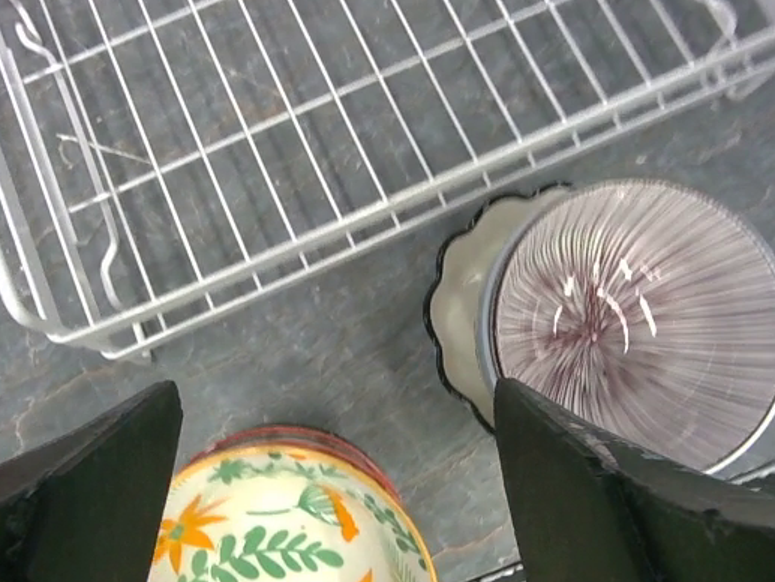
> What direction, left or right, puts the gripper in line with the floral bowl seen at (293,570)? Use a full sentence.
Aligning the TCP with the floral bowl seen at (293,570) requires a shift to the left.
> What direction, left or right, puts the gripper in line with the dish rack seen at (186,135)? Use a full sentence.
Aligning the TCP with the dish rack requires a shift to the left.
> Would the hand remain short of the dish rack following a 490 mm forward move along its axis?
Nope.
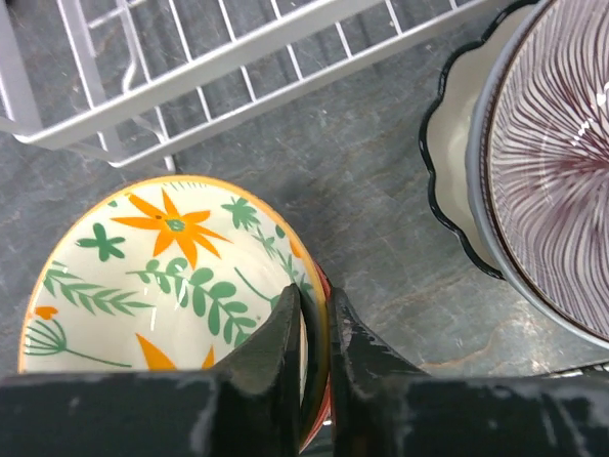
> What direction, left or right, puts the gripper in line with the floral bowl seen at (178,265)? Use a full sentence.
Aligning the TCP with the floral bowl seen at (178,265) requires a shift to the left.
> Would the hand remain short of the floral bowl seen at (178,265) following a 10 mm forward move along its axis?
Yep.
